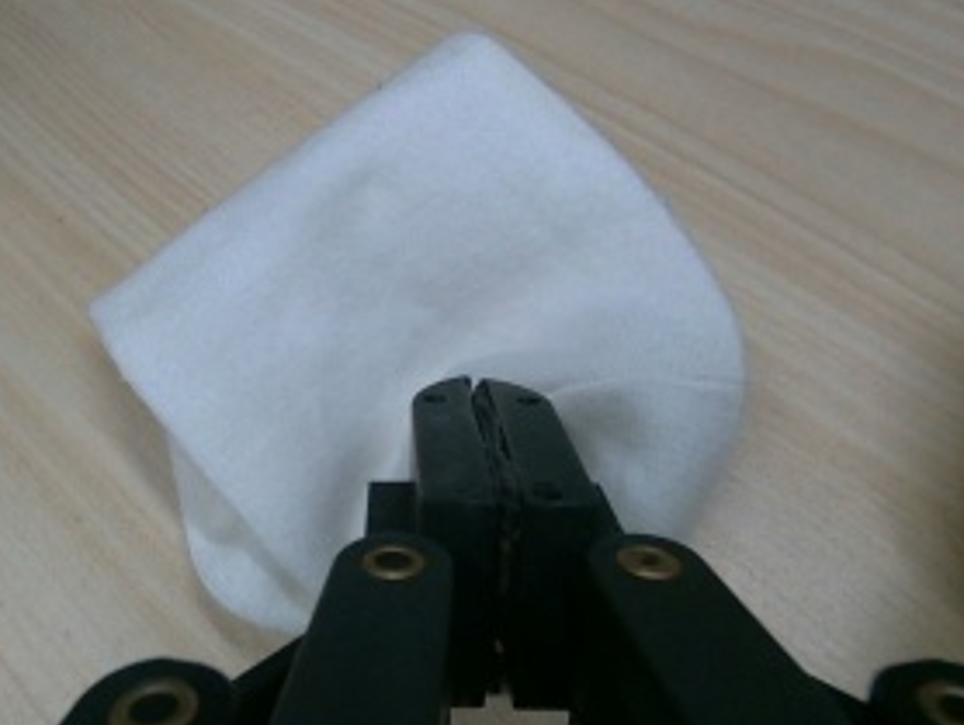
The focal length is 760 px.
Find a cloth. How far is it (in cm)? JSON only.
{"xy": [452, 244], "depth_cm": 10.1}
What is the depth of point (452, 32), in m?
0.166
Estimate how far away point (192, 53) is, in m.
0.166
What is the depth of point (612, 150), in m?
0.103
